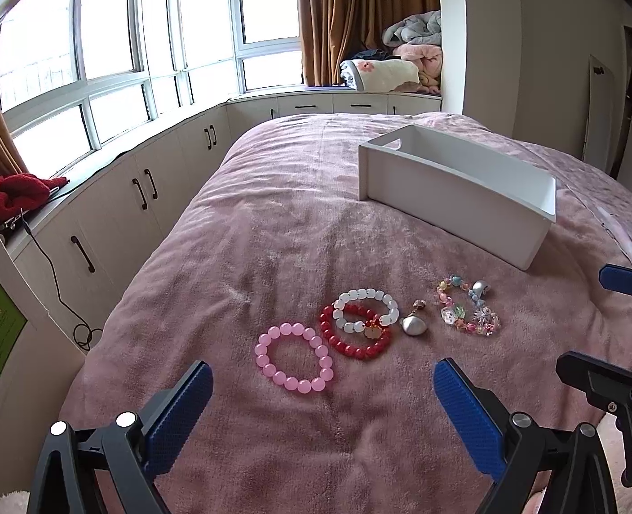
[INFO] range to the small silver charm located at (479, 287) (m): 0.277
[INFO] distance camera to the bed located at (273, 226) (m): 0.383
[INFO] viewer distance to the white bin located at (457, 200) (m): 0.328
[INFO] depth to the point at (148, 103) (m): 1.569
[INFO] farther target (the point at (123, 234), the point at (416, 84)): point at (416, 84)
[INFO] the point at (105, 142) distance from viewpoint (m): 1.221
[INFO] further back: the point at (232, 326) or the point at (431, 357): point at (232, 326)
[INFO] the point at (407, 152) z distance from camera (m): 0.486
